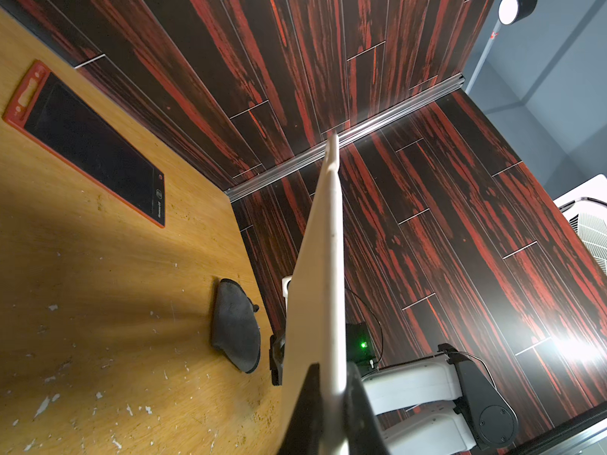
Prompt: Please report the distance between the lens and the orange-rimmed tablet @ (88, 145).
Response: Approx. 16.0 inches.

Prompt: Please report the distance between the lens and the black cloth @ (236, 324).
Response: Approx. 20.3 inches.

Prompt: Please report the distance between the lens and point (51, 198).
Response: Approx. 12.5 inches.

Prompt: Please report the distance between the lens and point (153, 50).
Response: Approx. 19.6 inches.

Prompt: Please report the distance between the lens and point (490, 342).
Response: Approx. 25.5 inches.

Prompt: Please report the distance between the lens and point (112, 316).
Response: Approx. 12.6 inches.

